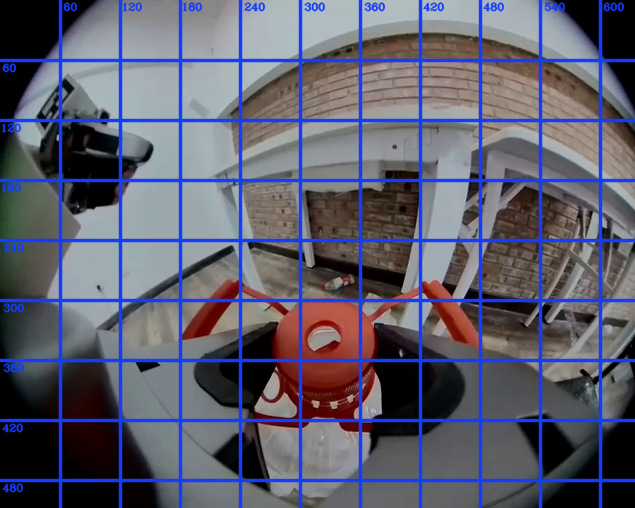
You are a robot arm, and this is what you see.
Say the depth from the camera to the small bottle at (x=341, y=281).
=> The camera is 93.8 cm from the small bottle at (x=341, y=281).
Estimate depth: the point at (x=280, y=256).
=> The camera is 140.4 cm from the point at (x=280, y=256).
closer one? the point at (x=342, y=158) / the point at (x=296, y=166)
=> The point at (x=342, y=158), by the look of it.
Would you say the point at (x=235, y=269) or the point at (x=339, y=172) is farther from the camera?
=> It's the point at (x=235, y=269).
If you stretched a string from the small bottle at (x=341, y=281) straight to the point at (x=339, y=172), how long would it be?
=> They're about 63.4 cm apart.
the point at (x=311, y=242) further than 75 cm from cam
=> yes
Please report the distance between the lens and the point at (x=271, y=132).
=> The camera is 88.5 cm from the point at (x=271, y=132).
